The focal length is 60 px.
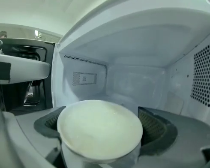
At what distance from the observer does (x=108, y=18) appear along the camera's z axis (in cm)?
4.2

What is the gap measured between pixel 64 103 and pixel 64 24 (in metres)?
2.580

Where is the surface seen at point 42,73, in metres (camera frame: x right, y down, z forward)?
(-0.080, -0.012, 0.062)

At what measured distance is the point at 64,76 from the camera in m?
0.181

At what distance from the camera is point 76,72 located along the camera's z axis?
22.7 centimetres

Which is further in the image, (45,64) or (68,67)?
(68,67)

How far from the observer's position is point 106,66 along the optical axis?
32.5 centimetres

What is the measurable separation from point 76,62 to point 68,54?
4.6 cm

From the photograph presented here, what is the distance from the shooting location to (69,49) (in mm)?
129

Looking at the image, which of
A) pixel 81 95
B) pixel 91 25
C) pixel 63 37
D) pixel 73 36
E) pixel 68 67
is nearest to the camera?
pixel 91 25

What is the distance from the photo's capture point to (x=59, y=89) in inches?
6.88

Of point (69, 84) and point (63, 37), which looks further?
point (69, 84)

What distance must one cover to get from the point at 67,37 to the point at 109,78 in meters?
0.270

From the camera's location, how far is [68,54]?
0.168m

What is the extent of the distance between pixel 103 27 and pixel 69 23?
8.872 feet

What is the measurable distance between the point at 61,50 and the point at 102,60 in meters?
0.173

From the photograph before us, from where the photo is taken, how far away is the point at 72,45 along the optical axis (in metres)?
0.104

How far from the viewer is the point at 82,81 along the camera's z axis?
267mm

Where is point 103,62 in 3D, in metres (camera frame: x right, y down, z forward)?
(-0.004, -0.101, 0.285)

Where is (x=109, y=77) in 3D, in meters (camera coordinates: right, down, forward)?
(0.026, -0.035, 0.340)

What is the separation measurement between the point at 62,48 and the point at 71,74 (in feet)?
0.351

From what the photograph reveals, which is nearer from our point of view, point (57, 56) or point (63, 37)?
point (63, 37)

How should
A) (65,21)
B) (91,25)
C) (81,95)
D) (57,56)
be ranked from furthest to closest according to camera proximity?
(65,21)
(81,95)
(57,56)
(91,25)
